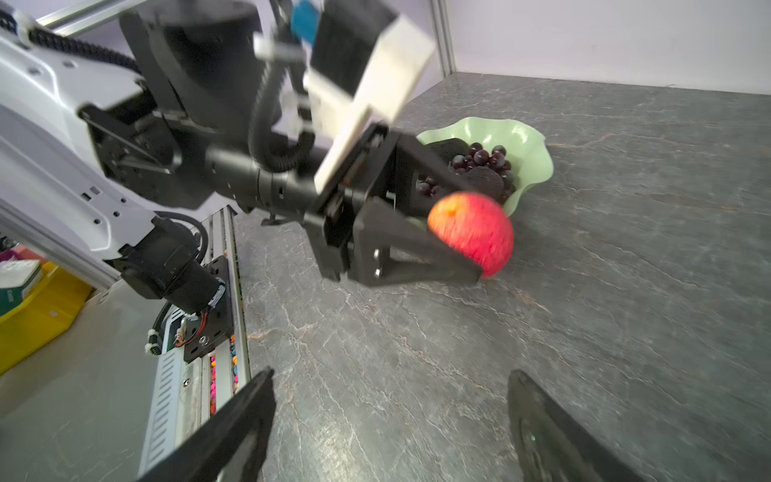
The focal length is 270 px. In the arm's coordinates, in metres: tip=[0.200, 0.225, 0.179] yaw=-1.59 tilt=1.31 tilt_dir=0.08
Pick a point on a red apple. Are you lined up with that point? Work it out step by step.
Red apple: at (475, 238)
Spot straight below the gripper: (464, 471)
Offset right in the image ≈ 0.046 m
Offset up in the image ≈ 0.079 m
Image right, in the arm's axes = (cos(yaw), sin(yaw)) = (cos(-1.59), sin(-1.59)) = (-0.019, -1.000)
Image up, in the arm's axes = (-sin(yaw), cos(yaw)) = (1.000, -0.019)
Move = offset right × image right + offset up × image up = 0.046 × (-0.019, -1.000) + 0.079 × (1.000, -0.019) = (0.078, -0.048) m
New position = tip + move = (0.200, 0.225) + (0.078, -0.048) = (0.278, 0.177) m
Length of the move = √(0.078² + (-0.048)²) = 0.092 m
Lined up (within 0.02 m)? 0.092 ≥ 0.02, so no
